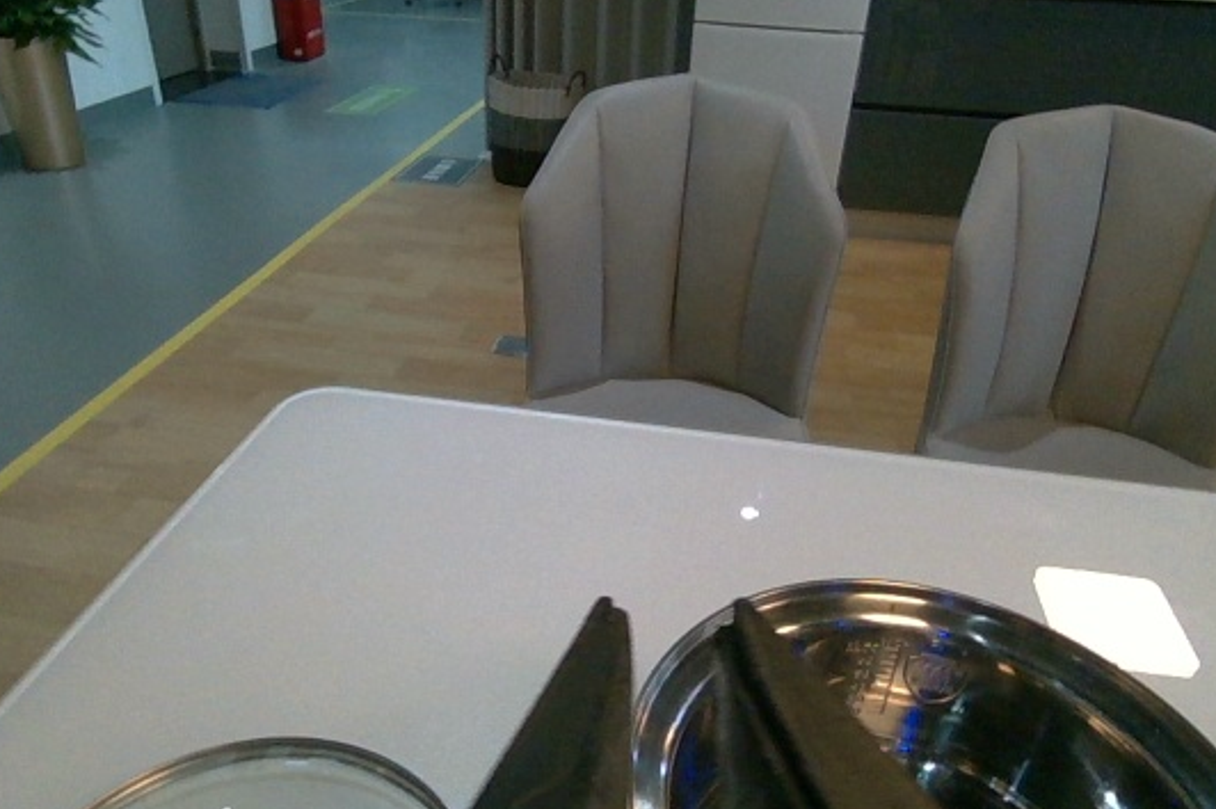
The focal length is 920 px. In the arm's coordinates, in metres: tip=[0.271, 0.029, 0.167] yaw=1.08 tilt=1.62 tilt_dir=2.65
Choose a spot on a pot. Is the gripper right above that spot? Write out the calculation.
Pot: pixel (1057, 759)
Spot straight below the gripper: below the picture
Offset right in the picture ≈ 0.202 m
Offset up in the picture ≈ 0.200 m
Picture right, in the arm's axes = (cos(yaw), sin(yaw)) = (cos(1.08), sin(1.08)) = (0.471, 0.882)
Picture up, in the arm's axes = (-sin(yaw), cos(yaw)) = (-0.882, 0.471)
Move = offset right · picture right + offset up · picture up = 0.202 · (0.471, 0.882) + 0.200 · (-0.882, 0.471) = (-0.081, 0.272) m
Target = tip + move = (0.271, 0.029) + (-0.081, 0.272) = (0.190, 0.301) m
Length of the move = √((-0.081)² + 0.272²) = 0.284 m
Lined up (within 0.02 m)? 0.284 ≥ 0.02, so no
